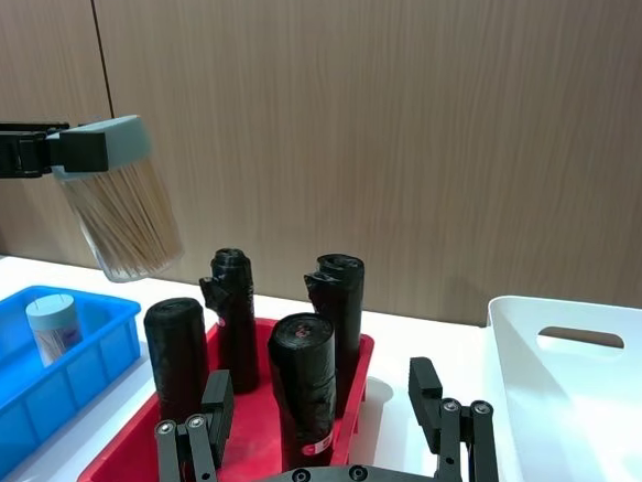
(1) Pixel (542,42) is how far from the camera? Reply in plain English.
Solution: Looking through the camera, pixel (542,42) is about 0.469 metres away.
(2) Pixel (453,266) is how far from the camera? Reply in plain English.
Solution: Looking through the camera, pixel (453,266) is about 0.588 metres away.
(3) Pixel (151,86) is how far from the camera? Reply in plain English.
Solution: Looking through the camera, pixel (151,86) is about 0.623 metres away.
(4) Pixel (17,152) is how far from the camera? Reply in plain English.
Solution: Looking through the camera, pixel (17,152) is about 0.176 metres away.
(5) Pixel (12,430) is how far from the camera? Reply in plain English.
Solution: Looking through the camera, pixel (12,430) is about 0.372 metres away.
